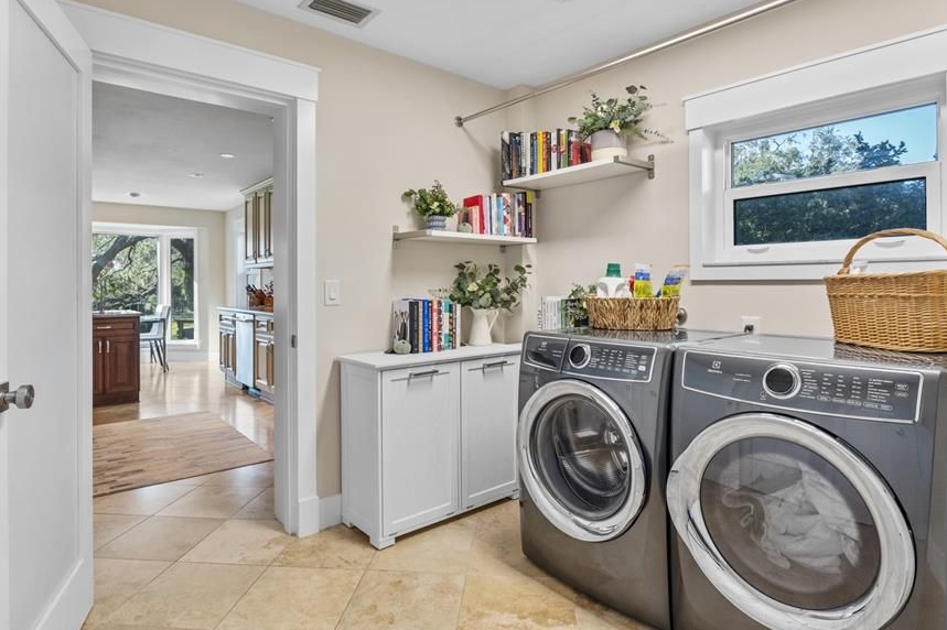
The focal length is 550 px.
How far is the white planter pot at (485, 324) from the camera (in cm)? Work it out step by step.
Edges: (483, 308), (483, 346)
True size ≈ 20.5 cm
Size in the image = 346 − 308 = 38 px
Depth = focal length × true size / size in the image = 550 × 20.5 / 38 = 296.7 cm
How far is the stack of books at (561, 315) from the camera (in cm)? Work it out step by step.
Edges: (537, 314), (585, 314)
True size ≈ 24.7 cm
Size in the image = 585 − 537 = 48 px
Depth = focal length × true size / size in the image = 550 × 24.7 / 48 = 283.0 cm
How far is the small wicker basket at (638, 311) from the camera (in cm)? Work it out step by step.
Edges: (587, 313), (678, 314)
True size ≈ 37.2 cm
Size in the image = √((678 − 587)² + (314 − 313)²) = 91 px
Depth = focal length × true size / size in the image = 550 × 37.2 / 91 = 224.8 cm
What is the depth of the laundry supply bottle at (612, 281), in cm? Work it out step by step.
Edges: (612, 262), (612, 297)
True size ≈ 15.6 cm
Size in the image = 297 − 262 = 35 px
Depth = focal length × true size / size in the image = 550 × 15.6 / 35 = 245.1 cm
